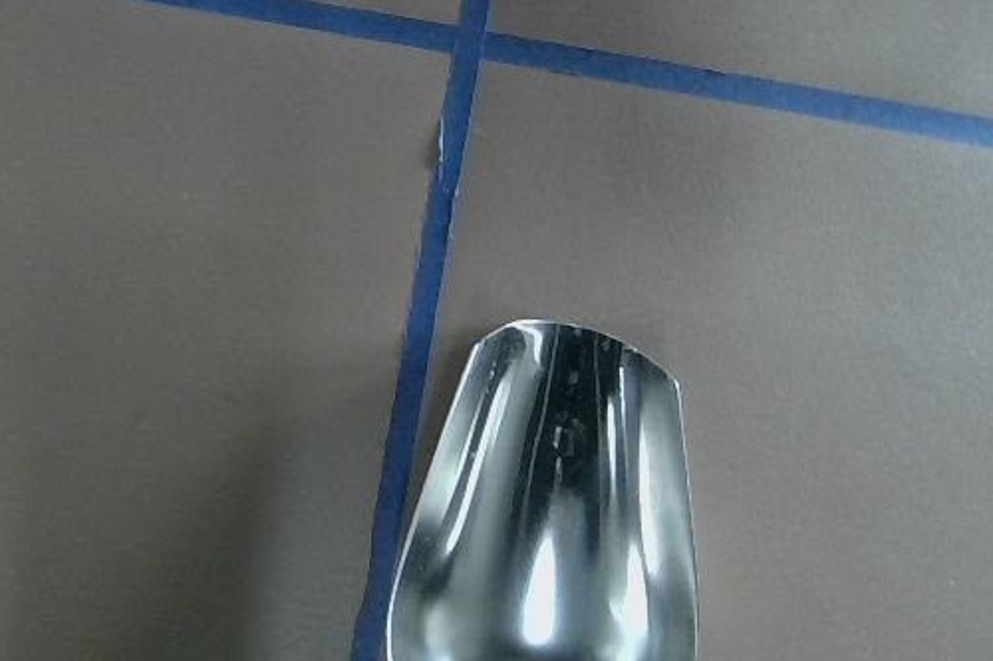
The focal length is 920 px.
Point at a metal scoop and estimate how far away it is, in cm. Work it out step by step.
Position in the image: (543, 620)
Edge pixels: (406, 540), (692, 540)
Size in pixels = 692 − 406 = 286 px
Physical size ≈ 9.5 cm
Distance = focal length × physical size / size in pixels = 920 × 9.5 / 286 = 30.6 cm
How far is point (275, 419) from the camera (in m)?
0.325
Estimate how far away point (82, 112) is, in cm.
32.5
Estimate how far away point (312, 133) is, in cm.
32.7
